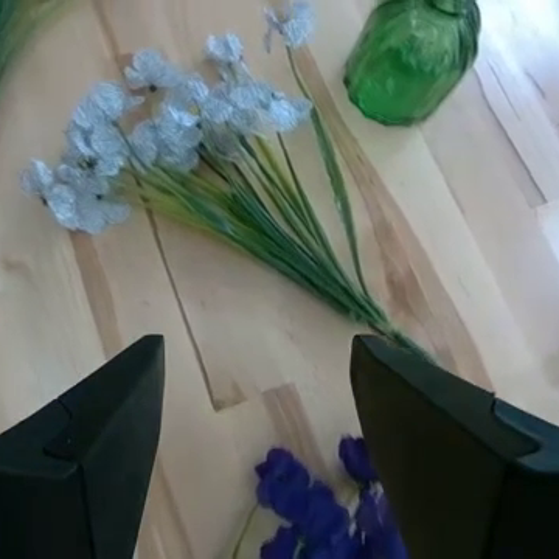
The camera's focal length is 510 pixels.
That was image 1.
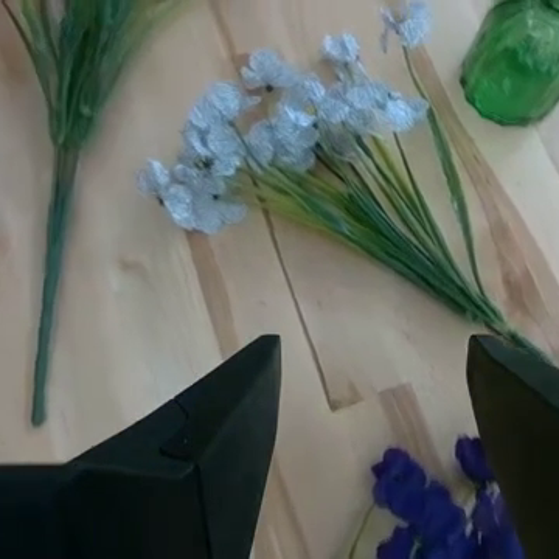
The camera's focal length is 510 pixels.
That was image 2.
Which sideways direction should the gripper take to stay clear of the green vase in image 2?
left
